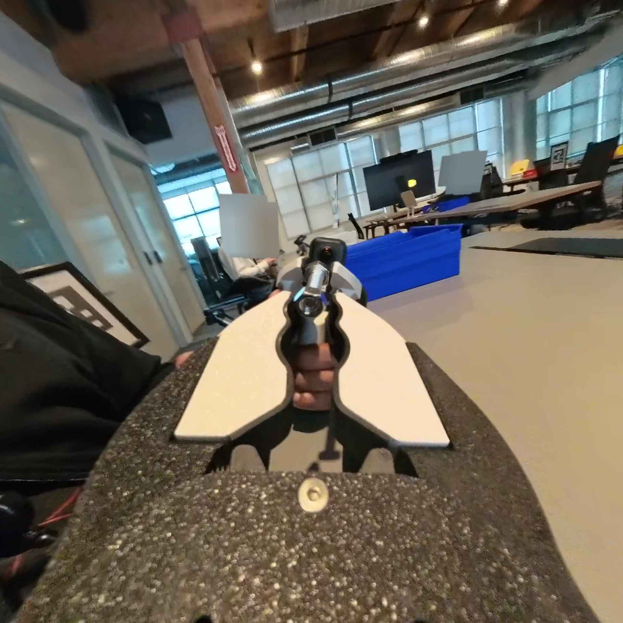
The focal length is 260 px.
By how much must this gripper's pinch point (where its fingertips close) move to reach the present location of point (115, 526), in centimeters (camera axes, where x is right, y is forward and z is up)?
(-3.5, -9.6, -4.9)

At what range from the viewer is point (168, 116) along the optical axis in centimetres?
374.6

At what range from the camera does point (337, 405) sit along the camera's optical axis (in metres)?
0.07

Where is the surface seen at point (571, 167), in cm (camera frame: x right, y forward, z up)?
(325.6, 327.6, 180.0)

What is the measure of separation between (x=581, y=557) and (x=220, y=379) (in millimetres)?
190

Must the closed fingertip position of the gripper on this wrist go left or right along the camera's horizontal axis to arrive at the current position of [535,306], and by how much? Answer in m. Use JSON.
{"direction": "right", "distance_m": 0.301}

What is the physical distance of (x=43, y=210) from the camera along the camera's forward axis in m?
1.87

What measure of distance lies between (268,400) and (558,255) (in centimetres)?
66.8

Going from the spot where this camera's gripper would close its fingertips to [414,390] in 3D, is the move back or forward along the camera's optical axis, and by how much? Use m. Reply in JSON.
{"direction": "back", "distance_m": 0.069}

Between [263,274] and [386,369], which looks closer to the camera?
[386,369]

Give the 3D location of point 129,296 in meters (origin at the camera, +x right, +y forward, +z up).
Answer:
(-1.809, 2.600, 0.147)

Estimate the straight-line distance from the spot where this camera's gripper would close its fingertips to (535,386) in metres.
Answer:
0.23

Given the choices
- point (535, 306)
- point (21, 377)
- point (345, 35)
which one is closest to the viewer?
point (21, 377)

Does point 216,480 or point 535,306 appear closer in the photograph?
point 216,480

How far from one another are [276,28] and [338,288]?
3148mm

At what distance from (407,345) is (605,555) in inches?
5.93

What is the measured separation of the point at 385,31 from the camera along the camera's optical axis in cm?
360.8

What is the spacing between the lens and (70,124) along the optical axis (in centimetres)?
240.5

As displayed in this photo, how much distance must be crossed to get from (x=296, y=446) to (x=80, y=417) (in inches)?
6.92

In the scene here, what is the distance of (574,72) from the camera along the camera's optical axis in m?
4.96

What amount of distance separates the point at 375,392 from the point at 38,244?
2660mm

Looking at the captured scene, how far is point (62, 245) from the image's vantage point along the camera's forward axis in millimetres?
1956

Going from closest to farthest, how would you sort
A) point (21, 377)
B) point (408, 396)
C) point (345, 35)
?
point (408, 396) → point (21, 377) → point (345, 35)

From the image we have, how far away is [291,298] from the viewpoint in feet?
0.39

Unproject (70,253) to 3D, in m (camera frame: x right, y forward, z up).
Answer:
(-1.811, 1.967, 0.436)

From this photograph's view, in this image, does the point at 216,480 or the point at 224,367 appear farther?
the point at 224,367

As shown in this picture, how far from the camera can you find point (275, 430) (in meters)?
0.07
